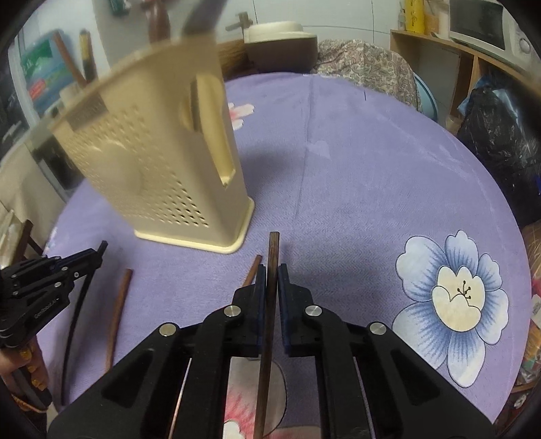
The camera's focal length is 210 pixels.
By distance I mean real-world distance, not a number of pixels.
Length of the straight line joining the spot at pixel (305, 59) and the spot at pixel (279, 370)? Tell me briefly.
approx 28.7 inches
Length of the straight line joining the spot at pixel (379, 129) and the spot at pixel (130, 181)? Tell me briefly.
approx 12.0 inches
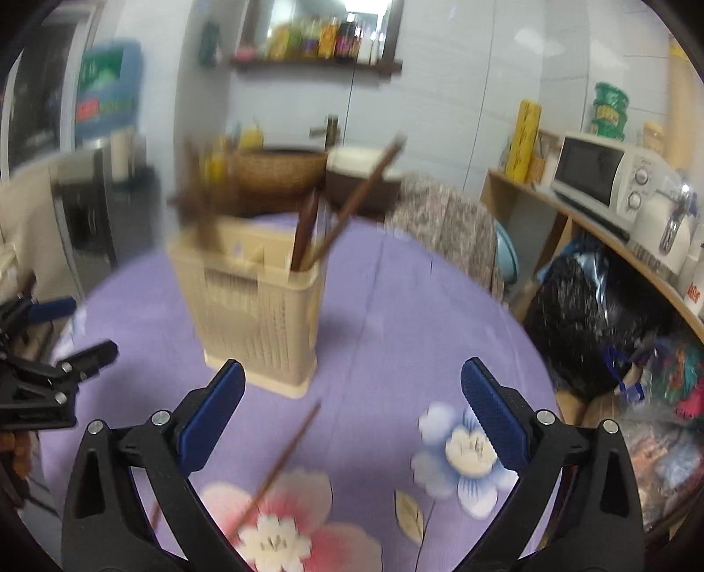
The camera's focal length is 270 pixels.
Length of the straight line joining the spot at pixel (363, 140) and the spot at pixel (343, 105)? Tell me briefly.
approx 7.4 inches
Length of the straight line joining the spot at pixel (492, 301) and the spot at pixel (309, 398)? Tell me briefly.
approx 15.1 inches
